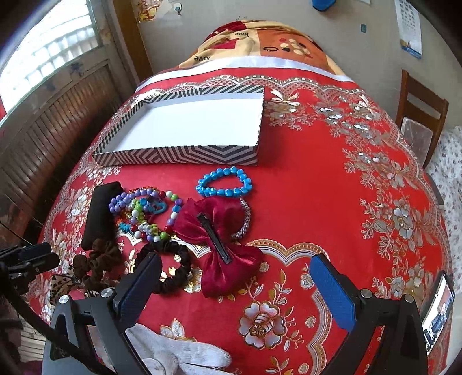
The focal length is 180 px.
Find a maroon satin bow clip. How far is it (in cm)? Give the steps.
Pixel: (209, 220)
Endpoints: (199, 200), (239, 286)
Span in pixels = sqrt((239 - 199)^2 + (286 - 200)^2) = 95 px
True span ≈ 9.6 cm
Distance = focal length * true span / span in pixels = 180 * 9.6 / 95 = 18.2 cm
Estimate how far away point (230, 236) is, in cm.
17.9
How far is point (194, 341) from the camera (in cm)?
13.3
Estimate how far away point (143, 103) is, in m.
0.390
